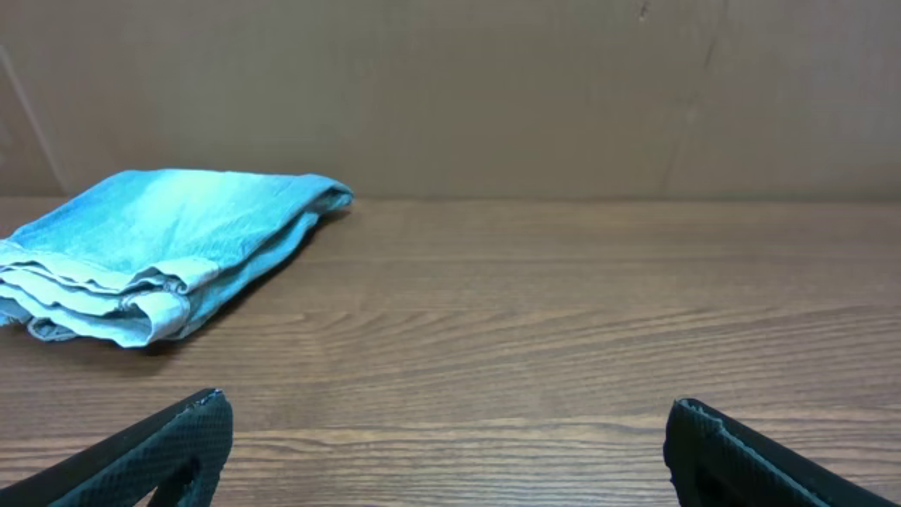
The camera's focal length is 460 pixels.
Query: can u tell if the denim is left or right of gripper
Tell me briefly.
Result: Left.
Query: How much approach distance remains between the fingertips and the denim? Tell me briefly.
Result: 31.0 centimetres along the approach axis.
